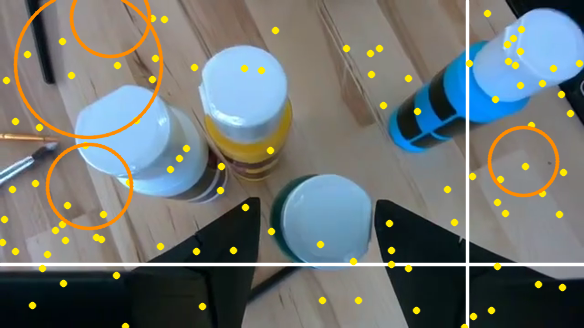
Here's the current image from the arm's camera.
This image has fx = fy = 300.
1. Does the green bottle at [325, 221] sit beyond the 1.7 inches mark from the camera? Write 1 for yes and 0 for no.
1
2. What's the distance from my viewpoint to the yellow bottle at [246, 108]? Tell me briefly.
Depth: 3.5 inches.
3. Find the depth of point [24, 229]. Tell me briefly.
Roughly 6.6 inches from the viewpoint.
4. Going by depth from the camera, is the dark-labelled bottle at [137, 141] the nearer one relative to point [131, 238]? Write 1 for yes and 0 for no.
1
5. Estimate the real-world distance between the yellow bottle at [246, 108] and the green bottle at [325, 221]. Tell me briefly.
I'd say 1.6 inches.
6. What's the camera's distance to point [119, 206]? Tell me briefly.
6.8 inches from the camera.
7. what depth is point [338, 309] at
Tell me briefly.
Somewhere near 6.8 inches.
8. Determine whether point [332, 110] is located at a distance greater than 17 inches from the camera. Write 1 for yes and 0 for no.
0
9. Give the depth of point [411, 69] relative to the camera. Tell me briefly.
The camera is 8.1 inches from point [411, 69].
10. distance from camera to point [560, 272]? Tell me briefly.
I'd estimate 7.4 inches.
